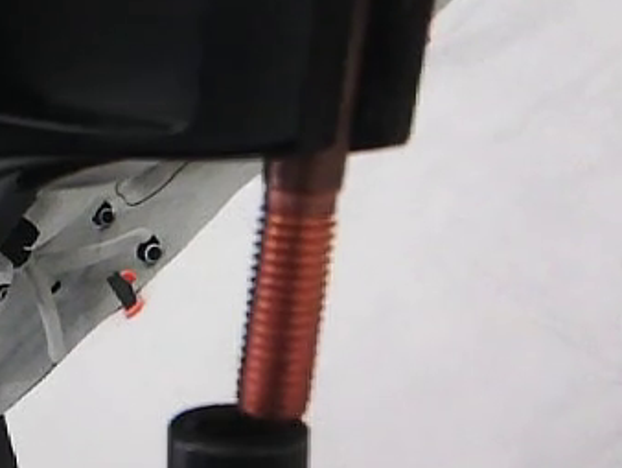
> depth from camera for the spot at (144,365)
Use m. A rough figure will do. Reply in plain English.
The spot at (144,365) has a depth from the camera of 0.61 m.
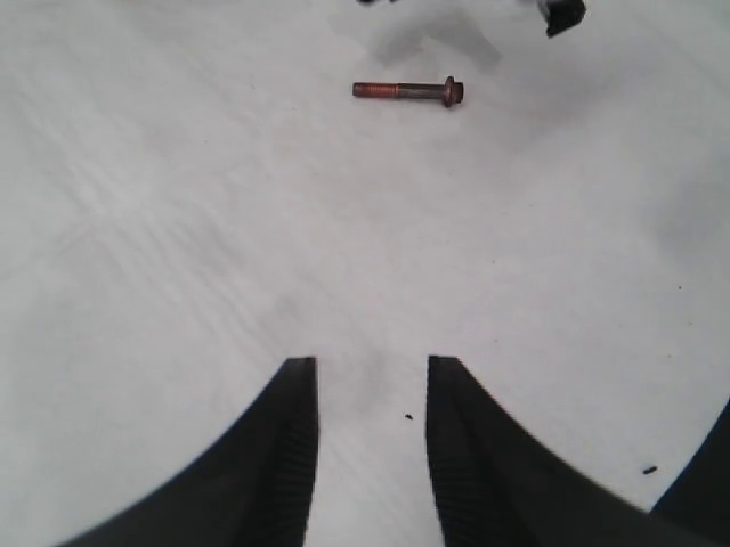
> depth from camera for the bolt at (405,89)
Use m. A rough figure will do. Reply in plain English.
The bolt at (405,89) has a depth from the camera of 0.37 m.
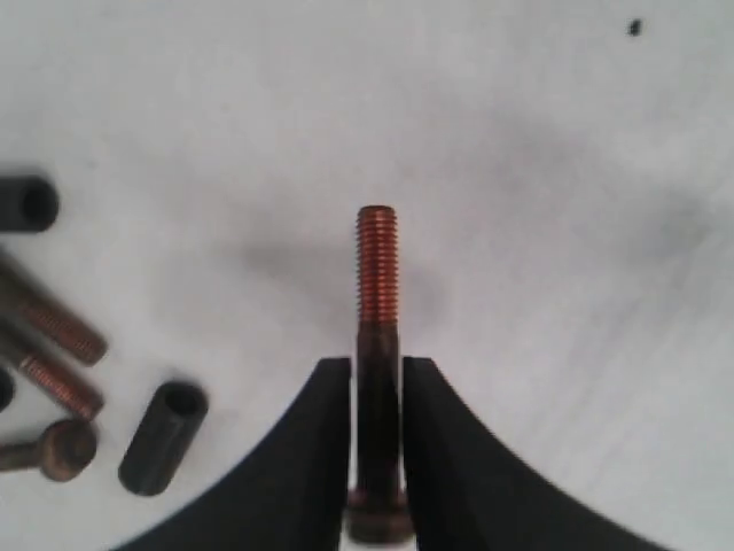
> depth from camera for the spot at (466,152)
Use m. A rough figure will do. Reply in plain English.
The spot at (466,152) has a depth from the camera of 0.15 m.
